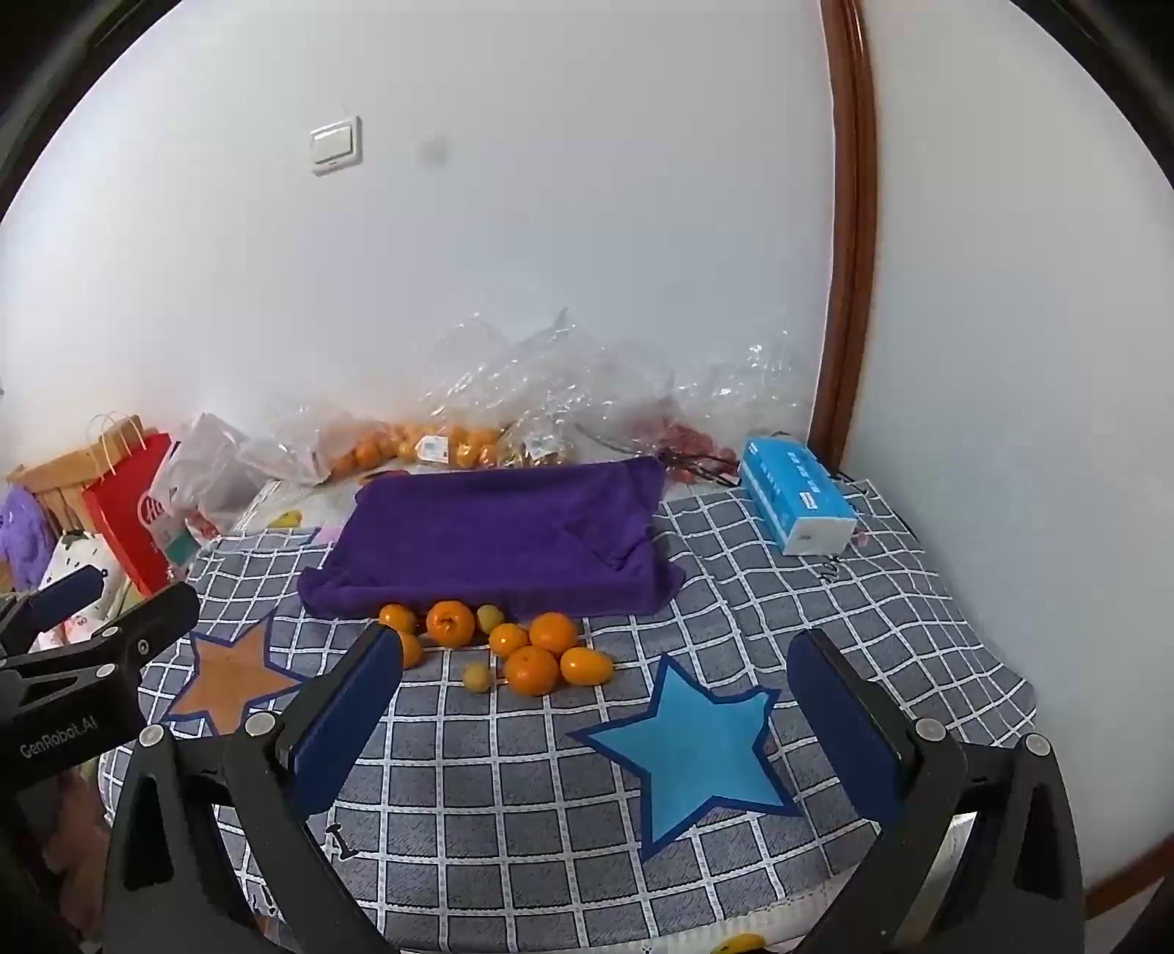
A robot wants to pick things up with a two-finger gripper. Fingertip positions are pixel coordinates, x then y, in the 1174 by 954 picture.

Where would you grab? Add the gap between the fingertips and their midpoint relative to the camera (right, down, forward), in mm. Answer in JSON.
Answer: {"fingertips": [[476, 702], [480, 661]], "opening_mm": 41, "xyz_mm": [-95, 147, 339]}

